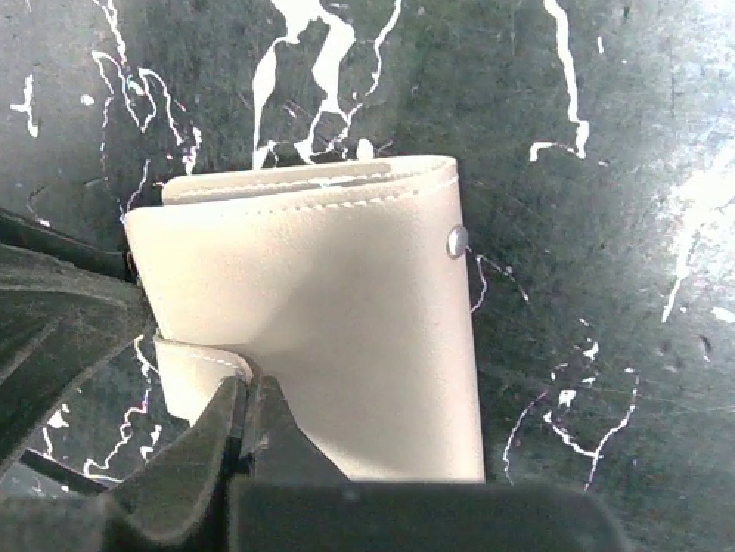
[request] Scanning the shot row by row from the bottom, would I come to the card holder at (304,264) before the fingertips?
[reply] no
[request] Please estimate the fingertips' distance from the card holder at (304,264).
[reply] 3.4 cm
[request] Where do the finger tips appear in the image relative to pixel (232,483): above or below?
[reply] above
